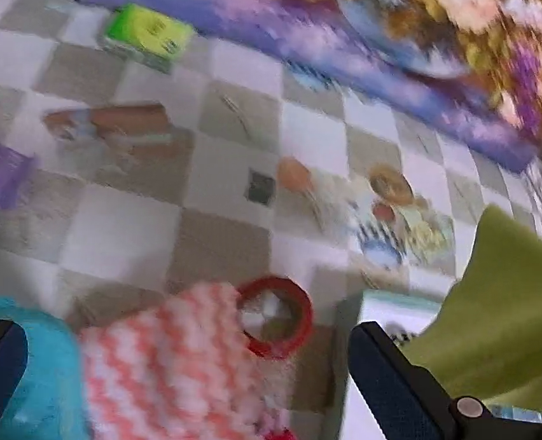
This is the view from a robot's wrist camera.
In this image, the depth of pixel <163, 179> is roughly twenty-six centimetres.
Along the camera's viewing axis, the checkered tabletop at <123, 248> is twenty-three centimetres out.
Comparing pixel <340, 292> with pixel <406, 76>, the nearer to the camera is pixel <340, 292>.
